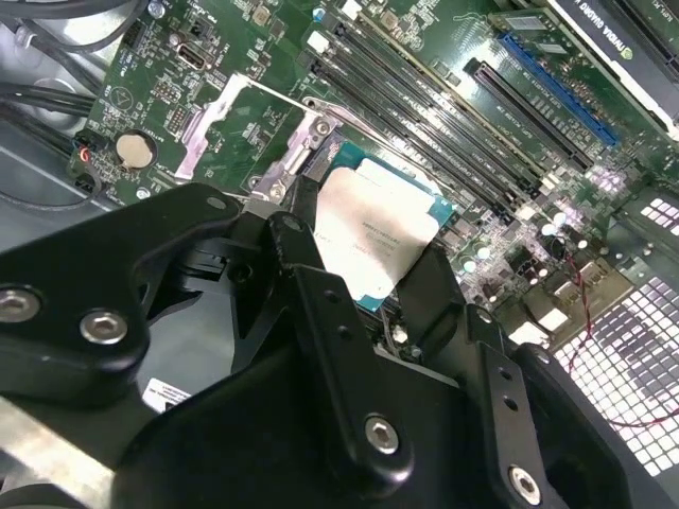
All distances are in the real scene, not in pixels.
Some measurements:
* **est. distance the point at x=148, y=193 to the point at x=403, y=404:** 9.0 inches
* **depth order the point at x=467, y=481 vs the point at x=463, y=391 - farther:** the point at x=463, y=391
* **measured depth of the point at x=24, y=277:** 2.4 inches
* **the point at x=148, y=193 z distance from camera:** 10.1 inches
* **farther from lens, the point at x=204, y=142 or the point at x=403, y=404:** the point at x=204, y=142
* **the point at x=456, y=28 distance to camera:** 8.3 inches
